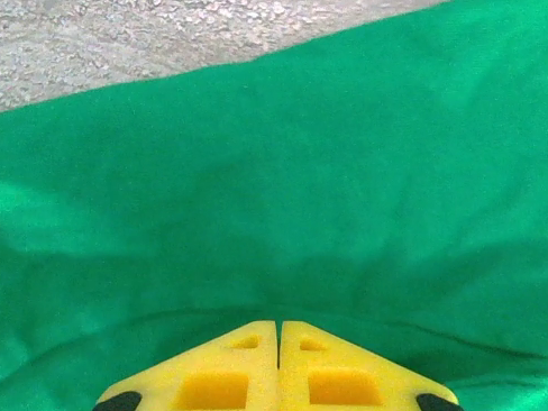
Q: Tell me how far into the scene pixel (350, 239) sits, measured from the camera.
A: Roughly 12.3 centimetres from the viewpoint.
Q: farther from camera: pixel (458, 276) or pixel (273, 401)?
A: Pixel (458, 276) is the farther one.
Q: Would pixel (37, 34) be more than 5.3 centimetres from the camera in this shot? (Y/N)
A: Y
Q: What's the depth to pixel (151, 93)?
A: I'd say 11.1 centimetres.
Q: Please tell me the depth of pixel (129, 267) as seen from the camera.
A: It's 11.7 centimetres away.
